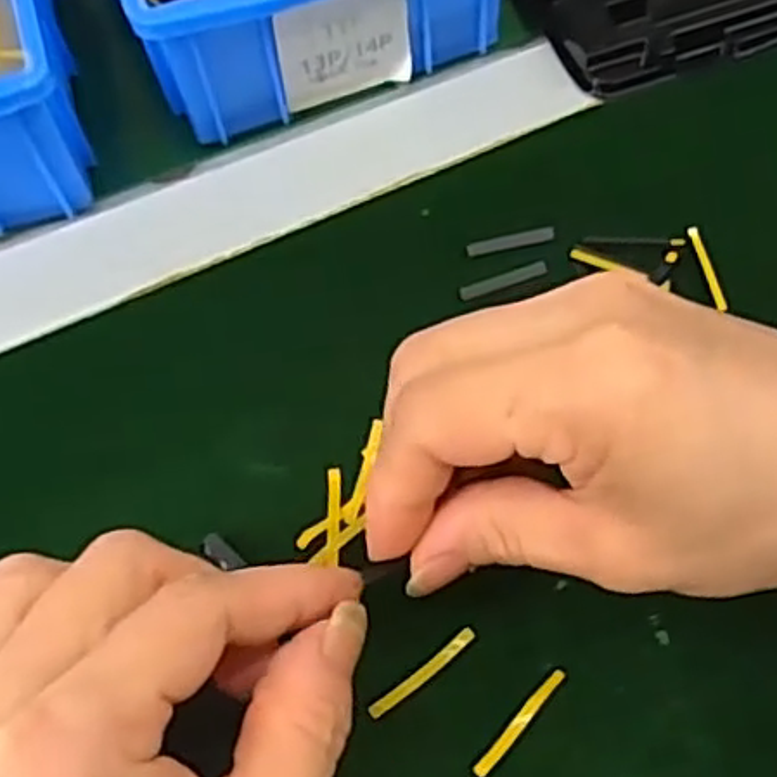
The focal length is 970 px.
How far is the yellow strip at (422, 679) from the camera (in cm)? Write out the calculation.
Edges: (371, 717), (474, 631)
Physical span ≈ 3.5 cm
Span in pixels = sqrt((474 - 371)^2 + (717 - 631)^2) = 134 px
Distance = focal length * physical span / span in pixels = 970 * 3.5 / 134 = 25.3 cm
